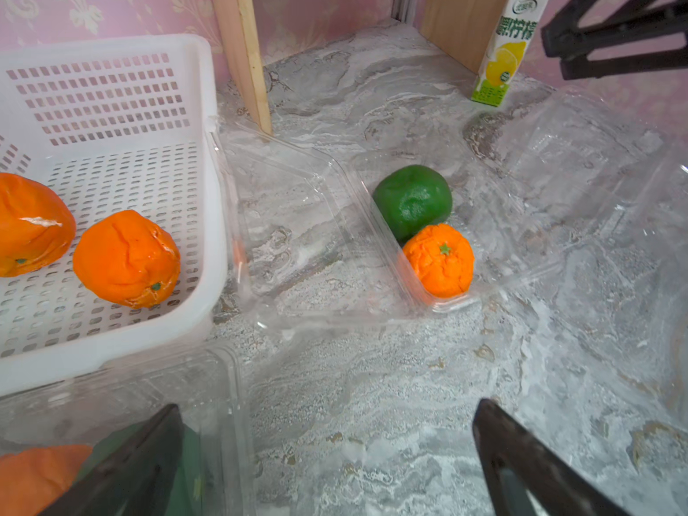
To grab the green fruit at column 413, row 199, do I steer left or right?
Right

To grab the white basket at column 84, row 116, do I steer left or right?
Left

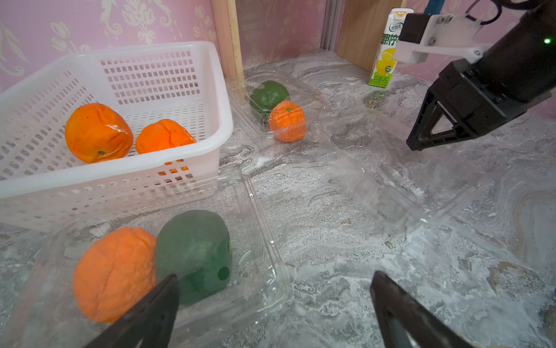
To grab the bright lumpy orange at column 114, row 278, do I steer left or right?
Left

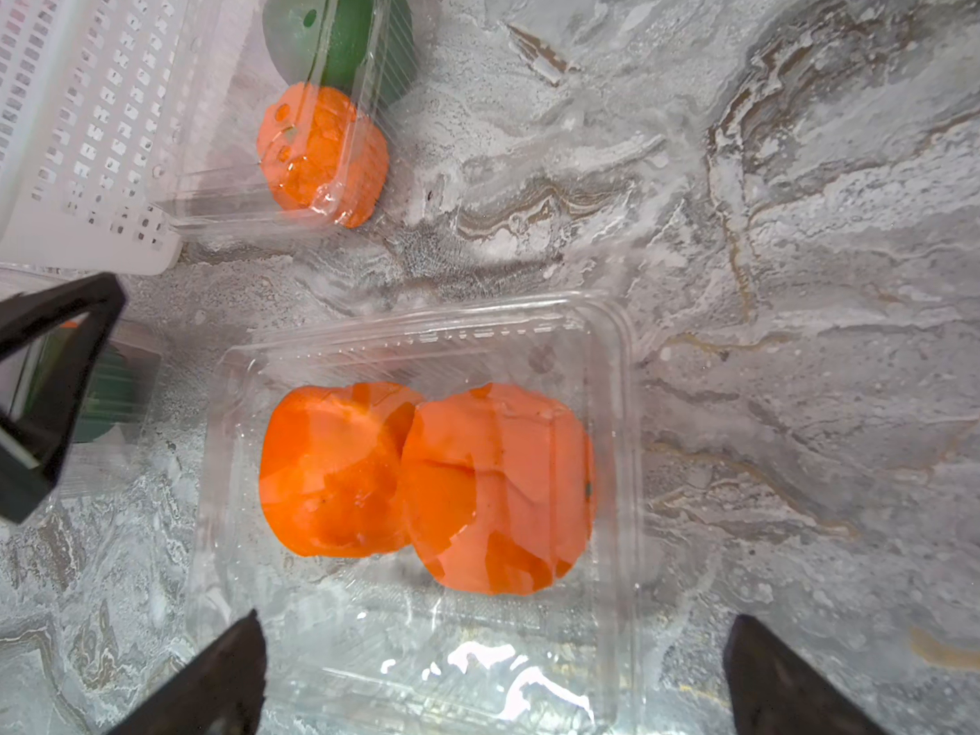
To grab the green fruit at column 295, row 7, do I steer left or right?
Left

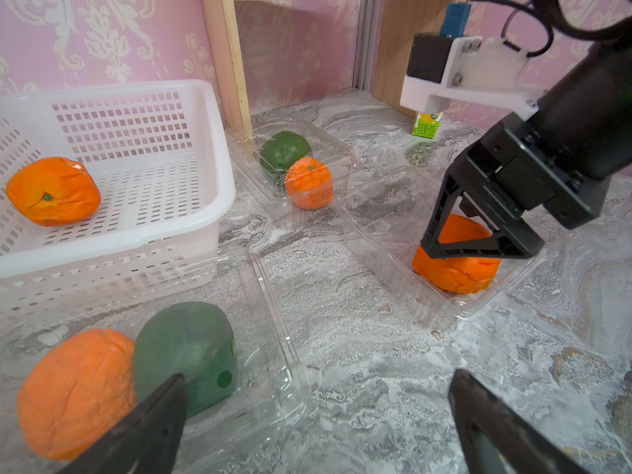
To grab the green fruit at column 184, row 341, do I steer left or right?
Left

